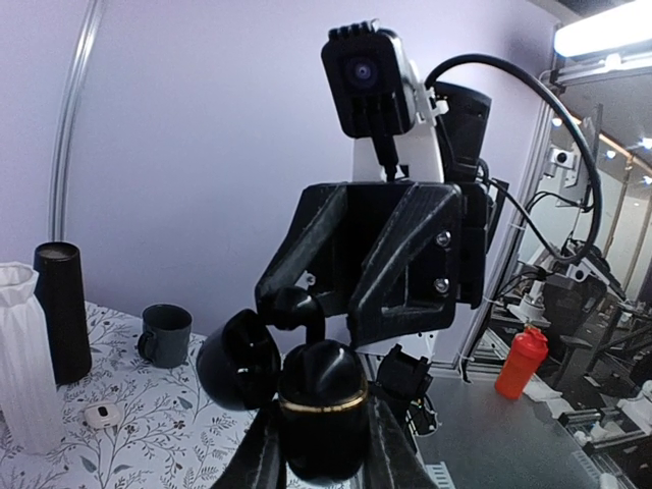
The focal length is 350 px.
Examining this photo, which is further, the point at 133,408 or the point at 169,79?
the point at 169,79

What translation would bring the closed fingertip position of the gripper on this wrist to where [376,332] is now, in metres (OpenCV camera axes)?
(0.017, -0.021, 0.017)

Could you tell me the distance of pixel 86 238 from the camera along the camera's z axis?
0.673m

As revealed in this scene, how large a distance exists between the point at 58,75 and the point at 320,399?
2.640ft

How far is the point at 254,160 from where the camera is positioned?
65.4 cm

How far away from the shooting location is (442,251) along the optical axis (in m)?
0.142

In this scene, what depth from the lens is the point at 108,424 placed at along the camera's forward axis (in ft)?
1.220

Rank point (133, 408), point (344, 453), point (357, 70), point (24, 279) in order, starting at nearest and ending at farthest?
point (344, 453) < point (357, 70) < point (24, 279) < point (133, 408)

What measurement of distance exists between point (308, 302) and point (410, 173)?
0.099m

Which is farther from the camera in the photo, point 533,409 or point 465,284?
point 533,409

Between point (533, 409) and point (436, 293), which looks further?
point (533, 409)

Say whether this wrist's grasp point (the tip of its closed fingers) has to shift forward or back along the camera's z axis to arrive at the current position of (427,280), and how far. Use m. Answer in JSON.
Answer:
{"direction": "forward", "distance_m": 0.053}

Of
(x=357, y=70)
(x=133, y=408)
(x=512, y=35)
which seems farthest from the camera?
(x=512, y=35)

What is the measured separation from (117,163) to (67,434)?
53.1 cm

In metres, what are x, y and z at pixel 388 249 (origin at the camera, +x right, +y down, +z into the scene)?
(0.022, 0.003, 0.117)

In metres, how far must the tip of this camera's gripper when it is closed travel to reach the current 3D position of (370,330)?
0.030

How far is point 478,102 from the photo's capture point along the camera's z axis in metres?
0.201

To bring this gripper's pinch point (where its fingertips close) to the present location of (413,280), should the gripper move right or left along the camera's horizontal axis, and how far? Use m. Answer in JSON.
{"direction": "right", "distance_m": 0.040}

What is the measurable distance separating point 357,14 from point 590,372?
11.667 feet

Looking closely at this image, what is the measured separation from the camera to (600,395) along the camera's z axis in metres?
2.154

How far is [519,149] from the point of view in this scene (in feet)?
2.195

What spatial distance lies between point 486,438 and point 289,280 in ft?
2.120

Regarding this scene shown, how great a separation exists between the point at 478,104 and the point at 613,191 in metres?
4.449

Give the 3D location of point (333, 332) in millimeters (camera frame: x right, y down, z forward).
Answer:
(24, 208, 760)

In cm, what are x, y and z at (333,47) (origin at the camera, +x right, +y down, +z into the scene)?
(0.5, -8.4, 13.5)

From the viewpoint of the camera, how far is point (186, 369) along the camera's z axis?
56.6 cm

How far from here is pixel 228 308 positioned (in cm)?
72.6
